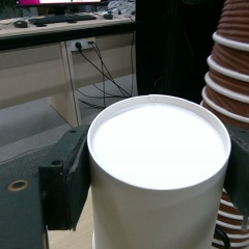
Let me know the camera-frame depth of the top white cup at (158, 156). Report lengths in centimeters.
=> 8.1 cm
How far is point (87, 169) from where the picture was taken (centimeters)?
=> 8.8 cm
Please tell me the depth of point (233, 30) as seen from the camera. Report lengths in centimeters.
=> 14.5 cm
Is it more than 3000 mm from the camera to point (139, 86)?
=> no
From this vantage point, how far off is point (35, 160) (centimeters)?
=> 142.3 cm
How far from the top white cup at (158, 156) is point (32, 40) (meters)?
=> 0.892 m
